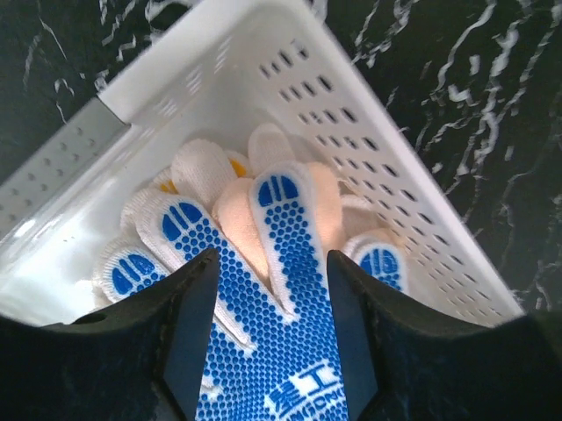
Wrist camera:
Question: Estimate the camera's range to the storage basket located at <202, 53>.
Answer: 10.9 cm.

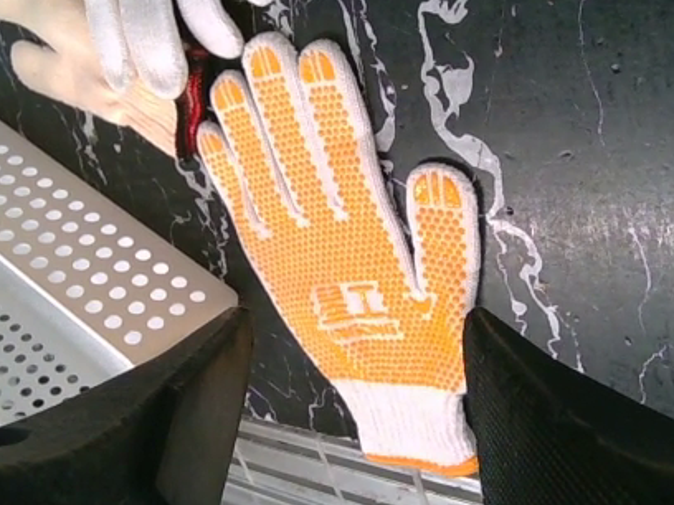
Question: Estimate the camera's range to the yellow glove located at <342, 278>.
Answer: 32.2 cm.

